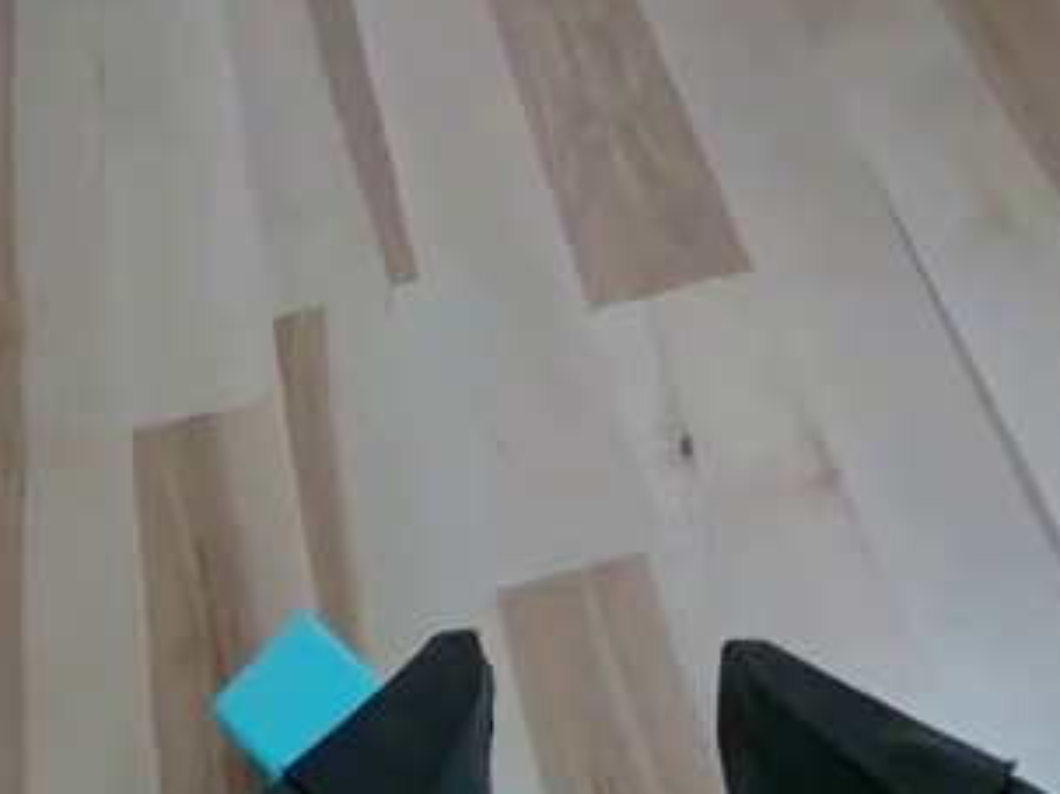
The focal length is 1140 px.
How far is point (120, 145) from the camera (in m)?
0.38
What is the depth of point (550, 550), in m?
0.28
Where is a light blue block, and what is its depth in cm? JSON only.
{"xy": [306, 680], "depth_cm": 24.1}
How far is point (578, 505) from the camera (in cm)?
28.9
